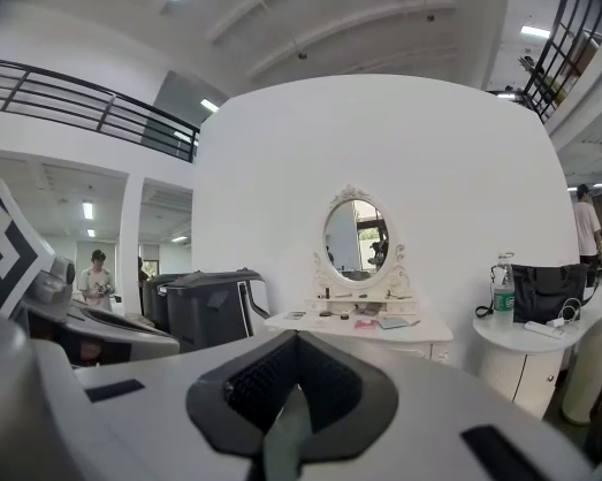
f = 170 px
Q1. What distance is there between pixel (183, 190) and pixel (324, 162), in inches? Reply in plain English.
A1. The direct distance between pixel (183, 190) and pixel (324, 162) works out to 93.0 inches.

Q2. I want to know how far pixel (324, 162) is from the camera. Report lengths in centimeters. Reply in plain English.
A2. In camera coordinates, pixel (324, 162) has a depth of 133.2 centimeters.

